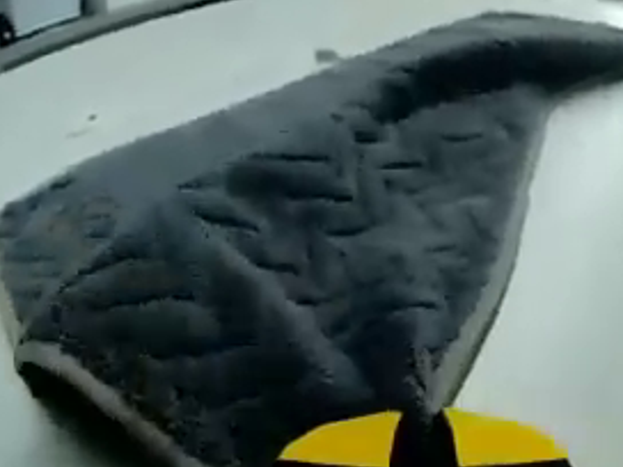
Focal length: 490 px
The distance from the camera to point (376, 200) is 0.213 m.
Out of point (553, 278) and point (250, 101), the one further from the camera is point (250, 101).
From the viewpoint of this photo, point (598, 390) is 0.122 m away.
